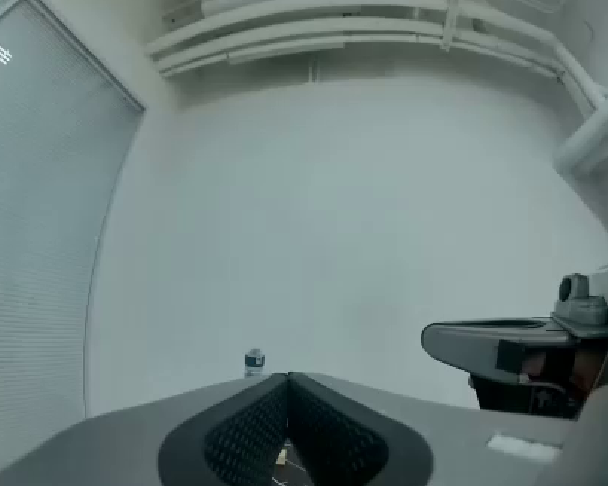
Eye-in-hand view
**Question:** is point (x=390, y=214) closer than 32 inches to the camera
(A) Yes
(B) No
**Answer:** B

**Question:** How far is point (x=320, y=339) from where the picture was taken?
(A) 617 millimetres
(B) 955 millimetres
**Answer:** B

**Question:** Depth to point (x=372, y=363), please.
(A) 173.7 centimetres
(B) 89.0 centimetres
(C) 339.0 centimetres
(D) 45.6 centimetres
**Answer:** B

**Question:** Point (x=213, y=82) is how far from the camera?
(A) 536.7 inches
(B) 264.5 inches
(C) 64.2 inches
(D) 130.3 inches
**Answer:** C

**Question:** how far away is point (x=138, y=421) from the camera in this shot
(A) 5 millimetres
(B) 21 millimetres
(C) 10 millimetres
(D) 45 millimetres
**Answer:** D

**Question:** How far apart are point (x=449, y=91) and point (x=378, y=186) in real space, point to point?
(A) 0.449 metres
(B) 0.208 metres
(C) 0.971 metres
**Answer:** C

